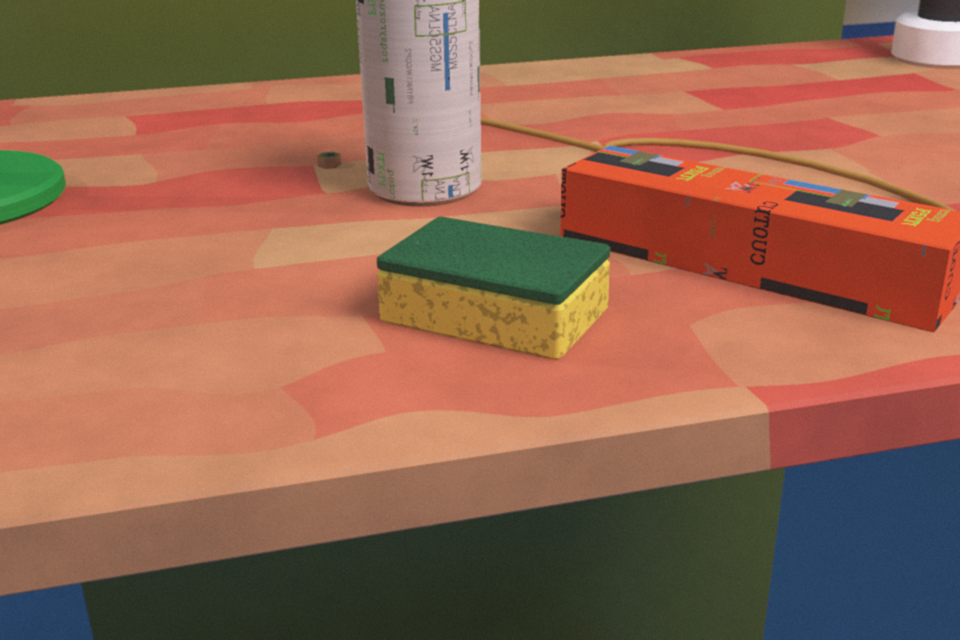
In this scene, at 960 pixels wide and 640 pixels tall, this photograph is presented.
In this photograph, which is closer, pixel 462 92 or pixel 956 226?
pixel 956 226

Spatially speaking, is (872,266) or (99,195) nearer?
(872,266)

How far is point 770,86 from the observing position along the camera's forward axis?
834 mm

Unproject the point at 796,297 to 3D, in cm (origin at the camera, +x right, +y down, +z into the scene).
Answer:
(14.3, -1.0, 48.6)

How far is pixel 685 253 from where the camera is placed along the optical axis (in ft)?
1.68

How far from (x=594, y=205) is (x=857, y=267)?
13.2cm

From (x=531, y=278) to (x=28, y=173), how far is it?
345 millimetres

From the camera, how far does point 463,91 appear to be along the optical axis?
58.1cm

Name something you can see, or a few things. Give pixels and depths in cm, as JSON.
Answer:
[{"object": "sponge", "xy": [495, 285], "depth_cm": 43.4}]

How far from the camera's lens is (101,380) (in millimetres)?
428

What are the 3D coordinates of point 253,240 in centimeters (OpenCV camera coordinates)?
(-11.8, -4.1, 56.1)

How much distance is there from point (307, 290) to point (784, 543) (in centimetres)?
143.1

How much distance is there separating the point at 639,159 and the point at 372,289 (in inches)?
6.08

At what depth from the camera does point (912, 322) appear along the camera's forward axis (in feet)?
1.50

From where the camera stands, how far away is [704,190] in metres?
0.50

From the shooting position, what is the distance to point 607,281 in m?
0.47

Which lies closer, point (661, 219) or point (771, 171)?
point (661, 219)

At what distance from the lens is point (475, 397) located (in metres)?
0.41
